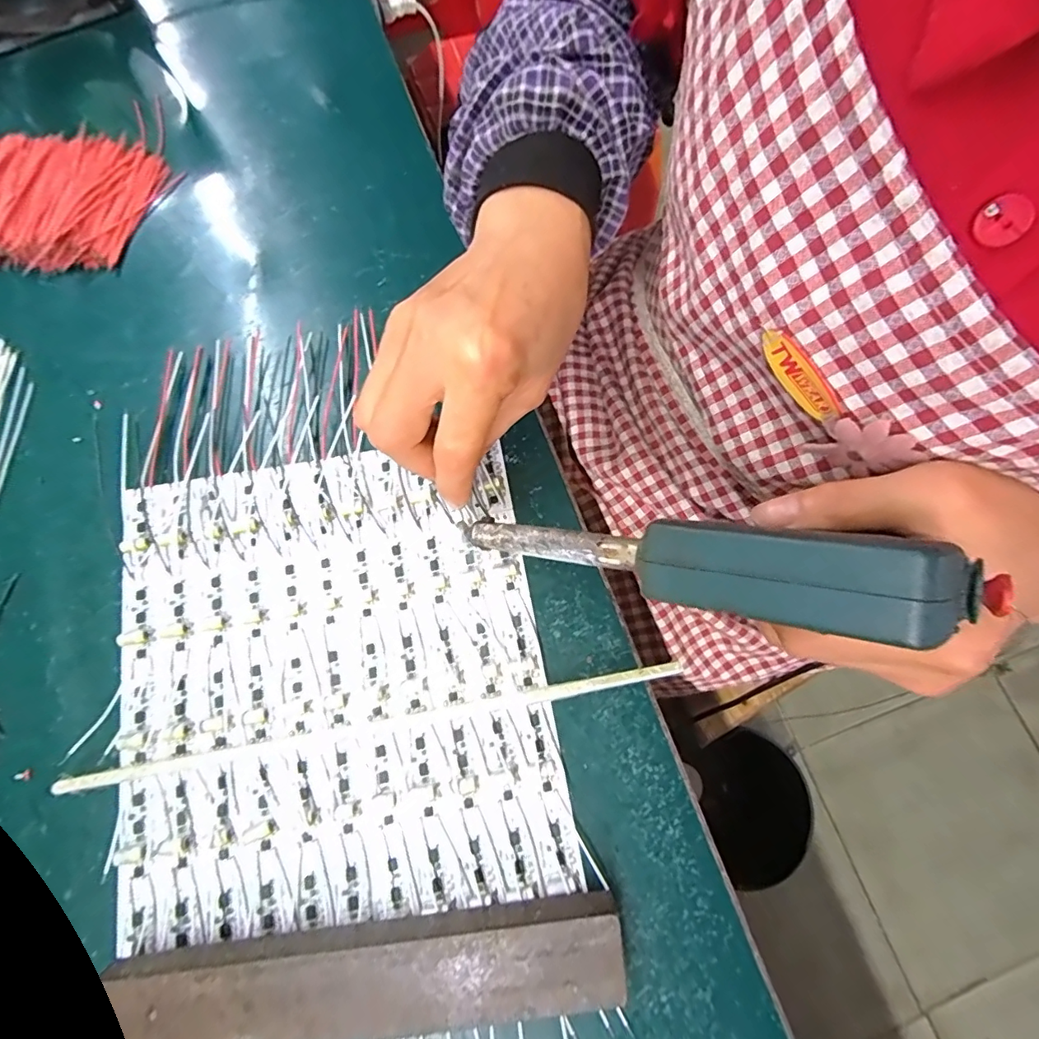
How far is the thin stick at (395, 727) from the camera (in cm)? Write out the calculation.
Endpoints: (49, 792), (681, 670)
Real span ≈ 29.1 cm
Span in the image = √((681 - 49)² + (792 - 670)²) = 644 px
Focal length ≈ 510 px
Distance = focal length × real span / span in the image = 510 × 29.1 / 644 = 23.0 cm
